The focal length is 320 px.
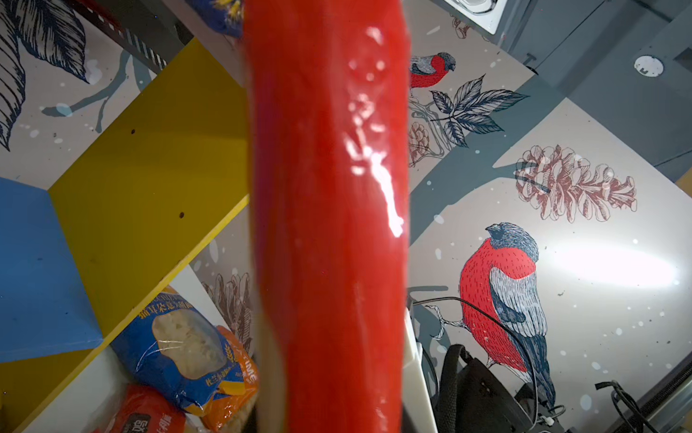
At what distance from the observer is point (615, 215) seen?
71.6cm

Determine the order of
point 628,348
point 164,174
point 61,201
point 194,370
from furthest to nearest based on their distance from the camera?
1. point 628,348
2. point 194,370
3. point 61,201
4. point 164,174

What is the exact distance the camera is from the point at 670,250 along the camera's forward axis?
0.695 metres

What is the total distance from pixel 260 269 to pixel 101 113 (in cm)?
69.3

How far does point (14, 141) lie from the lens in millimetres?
485

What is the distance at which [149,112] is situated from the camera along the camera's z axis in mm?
345

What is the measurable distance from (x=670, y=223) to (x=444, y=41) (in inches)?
24.32

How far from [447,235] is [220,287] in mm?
610

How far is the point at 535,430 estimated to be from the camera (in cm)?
34.4

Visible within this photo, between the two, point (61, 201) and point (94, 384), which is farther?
point (94, 384)

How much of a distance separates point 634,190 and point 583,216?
0.113 metres

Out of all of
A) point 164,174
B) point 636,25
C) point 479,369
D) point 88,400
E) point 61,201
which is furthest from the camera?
point 636,25

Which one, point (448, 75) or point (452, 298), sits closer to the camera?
point (452, 298)

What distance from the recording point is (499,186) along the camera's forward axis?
75.8 cm

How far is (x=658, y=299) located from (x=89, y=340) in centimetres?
95.9

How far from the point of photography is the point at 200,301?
741mm

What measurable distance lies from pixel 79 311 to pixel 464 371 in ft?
1.170

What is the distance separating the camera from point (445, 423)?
252 millimetres

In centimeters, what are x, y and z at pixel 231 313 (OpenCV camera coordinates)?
(-31.1, 24.3, 85.1)

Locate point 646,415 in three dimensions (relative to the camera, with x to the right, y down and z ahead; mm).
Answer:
(567, 351, 659)

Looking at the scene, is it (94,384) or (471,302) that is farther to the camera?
(471,302)

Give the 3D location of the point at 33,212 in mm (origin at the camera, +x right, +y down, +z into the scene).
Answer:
(-340, -4, 323)

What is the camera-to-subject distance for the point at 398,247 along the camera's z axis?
62 mm
